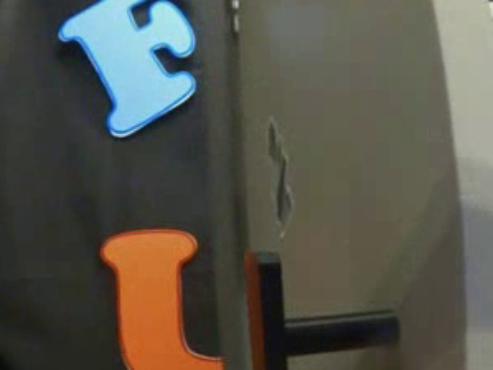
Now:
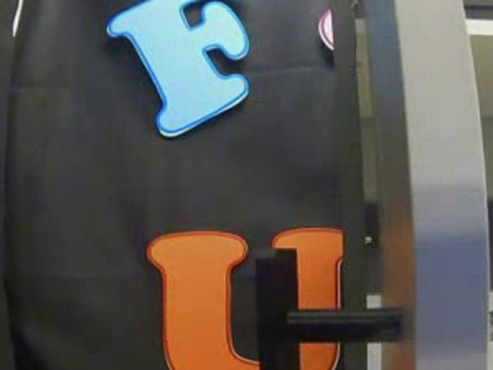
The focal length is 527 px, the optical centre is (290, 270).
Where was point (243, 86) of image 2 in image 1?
[190, 83]
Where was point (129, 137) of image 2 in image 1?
[82, 139]
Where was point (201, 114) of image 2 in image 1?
[150, 113]
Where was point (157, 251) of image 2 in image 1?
[110, 251]
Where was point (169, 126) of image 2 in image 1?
[119, 126]
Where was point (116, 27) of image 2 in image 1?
[67, 31]
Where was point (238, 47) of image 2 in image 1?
[184, 44]
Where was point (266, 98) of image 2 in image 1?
[212, 94]
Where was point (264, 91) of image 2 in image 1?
[211, 88]
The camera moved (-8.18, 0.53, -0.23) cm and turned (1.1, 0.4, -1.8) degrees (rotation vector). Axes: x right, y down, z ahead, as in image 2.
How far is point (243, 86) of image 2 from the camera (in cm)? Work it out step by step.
Same point in image 1: (190, 83)
Lens distortion: too large to triangulate
Depth ~ 80.4 cm
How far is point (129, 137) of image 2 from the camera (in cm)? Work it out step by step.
Same point in image 1: (82, 139)
Lens distortion: too large to triangulate
Depth ~ 80.8 cm
